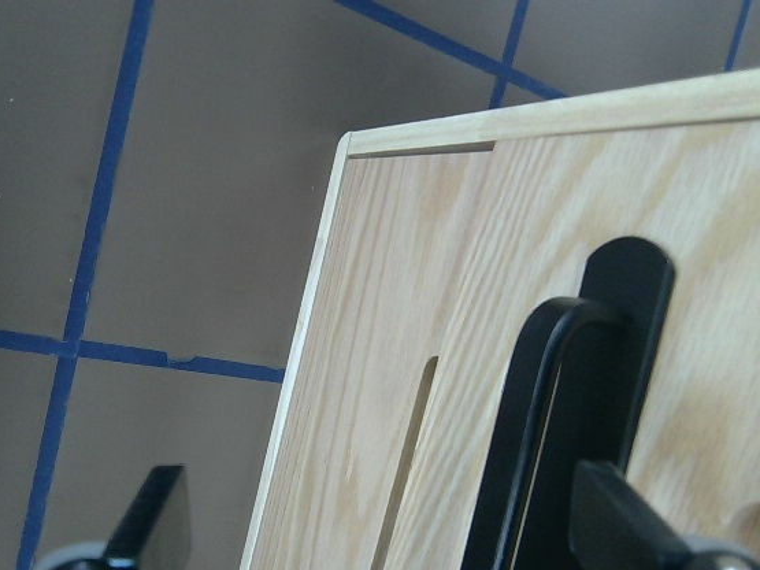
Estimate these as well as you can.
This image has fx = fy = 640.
Aligning the claw with the handle at <529, 452> in the gripper's frame takes 4.1 cm right and 0.2 cm up.
Looking down the gripper's axis, the fingertips are behind the handle at <529, 452> by 1.4 cm.
